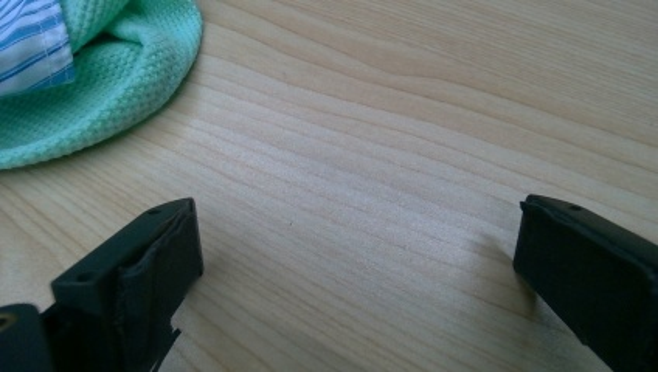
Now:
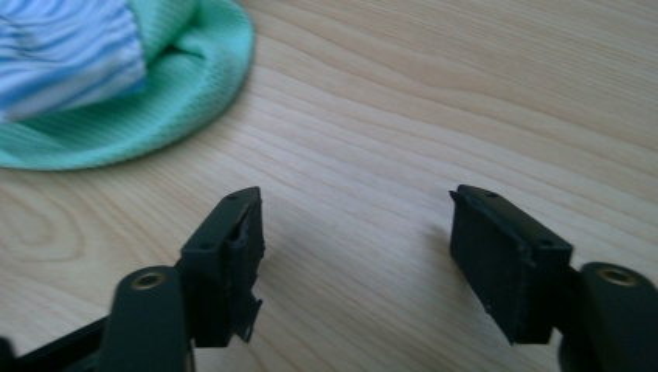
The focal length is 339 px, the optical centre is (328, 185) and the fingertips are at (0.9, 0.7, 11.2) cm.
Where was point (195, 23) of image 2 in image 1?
[135, 8]
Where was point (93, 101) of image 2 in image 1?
[9, 92]
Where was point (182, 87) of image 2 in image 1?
[117, 77]
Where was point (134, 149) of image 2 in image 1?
[60, 147]
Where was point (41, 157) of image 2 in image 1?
out of view
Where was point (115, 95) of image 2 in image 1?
[36, 85]
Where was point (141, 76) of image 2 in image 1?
[68, 64]
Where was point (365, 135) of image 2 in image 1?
[323, 126]
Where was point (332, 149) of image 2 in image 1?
[288, 142]
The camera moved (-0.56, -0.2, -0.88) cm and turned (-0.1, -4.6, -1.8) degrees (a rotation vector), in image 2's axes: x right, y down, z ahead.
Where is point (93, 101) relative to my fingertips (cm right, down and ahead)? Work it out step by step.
Same point in image 1: (9, 92)
Lens distortion: small
With the camera's turn undone = (9, 92) rotated by (0.1, 4.6, 1.8) degrees = (59, 89)
Disparity in x = 59 - 93 = -34 px
Pixels from centre = 59 - 328 = -269 px
Depth = (focal length * move right - pixels from centre * move ahead) / disparity = (339 * (-0.56) - (-269) * (-0.88)) / (-34) = (-189.84 - 236.72) / (-34) = -426.56 / (-34) = 12.5 cm
Right of the camera = (x - centre x) * depth / focal length = (93 - 328) * 12.5 / 339 = -8.7 cm
Down from the camera = (y - centre y) * depth / focal length = (101 - 185) * 12.5 / 339 = -3.1 cm
Offset = (right, down, depth) - fingertips = (-8.7, -3.1, 12.5) - (0.9, 0.7, 11.2) = (-9.6, -3.8, 1.3) cm
Between the fingers? no
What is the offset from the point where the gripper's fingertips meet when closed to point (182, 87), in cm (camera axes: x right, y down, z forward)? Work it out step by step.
Same point in image 1: (117, 77)
Lens distortion: small
With the camera's turn undone = (117, 77) rotated by (0.1, 4.6, 1.8) degrees = (156, 75)
Disparity in x = 156 - 182 = -26 px
Pixels from centre = 156 - 328 = -172 px
Depth = (focal length * move right - pixels from centre * move ahead) / disparity = (339 * (-0.56) - (-172) * (-0.88)) / (-26) = (-189.84 - 151.36) / (-26) = -341.2 / (-26) = 13.1 cm
Right of the camera = (x - centre x) * depth / focal length = (182 - 328) * 13.1 / 339 = -5.6 cm
Down from the camera = (y - centre y) * depth / focal length = (87 - 185) * 13.1 / 339 = -3.8 cm
Offset = (right, down, depth) - fingertips = (-5.6, -3.8, 13.1) - (0.9, 0.7, 11.2) = (-6.5, -4.5, 1.9) cm
Between the fingers? no
